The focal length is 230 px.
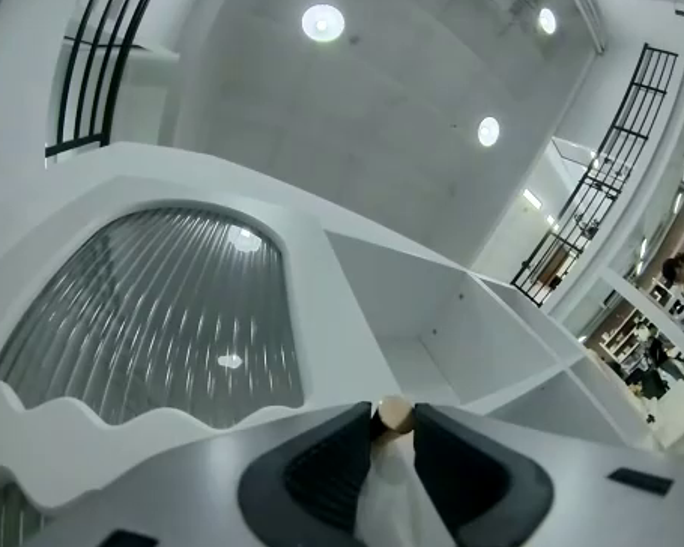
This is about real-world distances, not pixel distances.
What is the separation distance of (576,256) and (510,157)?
111.60 inches

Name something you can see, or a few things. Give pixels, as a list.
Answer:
- ribbed glass panel [148, 311]
- small tan knob [391, 417]

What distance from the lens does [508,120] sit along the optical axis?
378.4cm

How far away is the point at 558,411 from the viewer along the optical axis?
0.25 meters

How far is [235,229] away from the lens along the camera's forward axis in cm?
21.4

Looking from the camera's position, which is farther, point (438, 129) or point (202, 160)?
point (438, 129)

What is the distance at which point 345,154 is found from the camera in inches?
165.04

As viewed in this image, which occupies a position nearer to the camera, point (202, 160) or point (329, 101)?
point (202, 160)

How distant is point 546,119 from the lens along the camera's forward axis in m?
3.42

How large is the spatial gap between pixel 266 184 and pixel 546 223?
8.04 metres

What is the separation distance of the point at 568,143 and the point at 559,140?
254 mm

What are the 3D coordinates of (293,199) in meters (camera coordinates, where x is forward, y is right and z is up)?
(1.393, -0.300, 0.454)

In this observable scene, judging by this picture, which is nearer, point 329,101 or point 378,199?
point 329,101

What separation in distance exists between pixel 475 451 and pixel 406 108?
16.512 ft

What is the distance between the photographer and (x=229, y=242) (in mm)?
196

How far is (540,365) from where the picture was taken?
305 millimetres

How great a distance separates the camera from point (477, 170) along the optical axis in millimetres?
4545

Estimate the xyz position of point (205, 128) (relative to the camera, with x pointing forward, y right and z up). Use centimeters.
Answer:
(337.4, -236.0, 242.1)
